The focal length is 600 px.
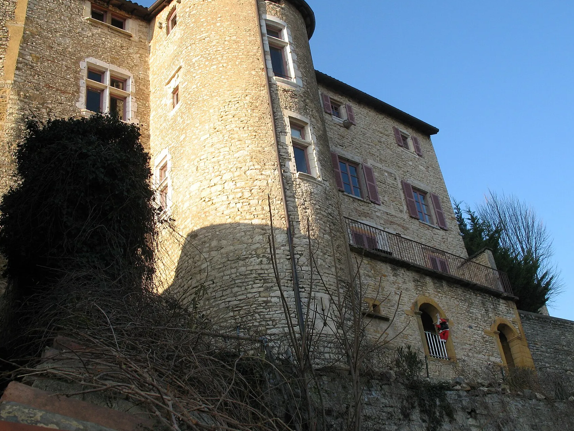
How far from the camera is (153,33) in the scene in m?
16.2

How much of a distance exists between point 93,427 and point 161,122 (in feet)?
34.5

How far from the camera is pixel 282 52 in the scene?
13647 mm

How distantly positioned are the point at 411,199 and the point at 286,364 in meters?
11.2

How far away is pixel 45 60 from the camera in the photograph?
14381mm

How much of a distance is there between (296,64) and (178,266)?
5.35m

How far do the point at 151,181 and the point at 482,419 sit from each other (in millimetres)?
7977

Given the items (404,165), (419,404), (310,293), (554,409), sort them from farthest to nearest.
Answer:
(404,165)
(554,409)
(419,404)
(310,293)

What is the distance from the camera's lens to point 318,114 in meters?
13.3

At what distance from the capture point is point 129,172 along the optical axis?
8.99 meters

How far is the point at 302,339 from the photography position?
6285 millimetres

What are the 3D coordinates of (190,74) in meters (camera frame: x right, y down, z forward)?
(-2.13, -3.11, 13.14)

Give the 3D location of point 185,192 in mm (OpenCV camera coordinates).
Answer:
(-2025, -467, 11906)

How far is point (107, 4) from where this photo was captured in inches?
645

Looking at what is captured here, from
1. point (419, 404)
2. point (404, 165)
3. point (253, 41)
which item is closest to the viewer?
point (419, 404)

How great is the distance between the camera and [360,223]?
46.5ft

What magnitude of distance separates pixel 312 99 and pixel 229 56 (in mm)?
2070

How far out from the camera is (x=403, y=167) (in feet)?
60.0

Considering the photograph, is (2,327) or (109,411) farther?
(2,327)

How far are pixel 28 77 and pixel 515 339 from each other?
13644 millimetres

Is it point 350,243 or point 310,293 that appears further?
point 350,243

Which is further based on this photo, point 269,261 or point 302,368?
point 269,261

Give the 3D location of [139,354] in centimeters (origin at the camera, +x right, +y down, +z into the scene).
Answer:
(-134, 126, 546)
